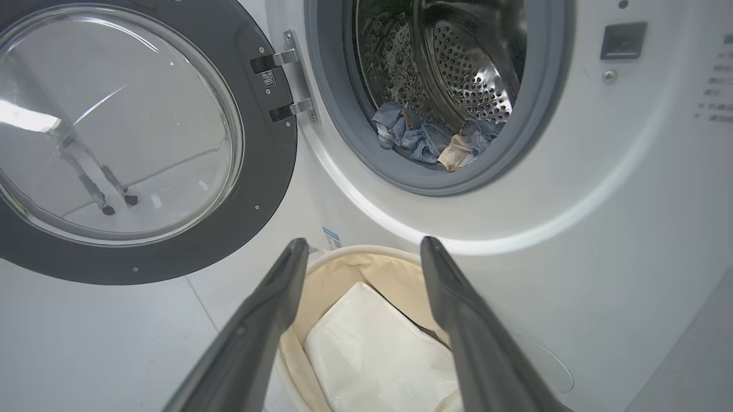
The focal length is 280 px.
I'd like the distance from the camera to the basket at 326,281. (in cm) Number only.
48.7

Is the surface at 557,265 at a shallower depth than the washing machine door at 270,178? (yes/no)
Yes

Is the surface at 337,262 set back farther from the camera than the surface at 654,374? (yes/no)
Yes

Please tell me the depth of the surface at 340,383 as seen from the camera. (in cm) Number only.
41.1

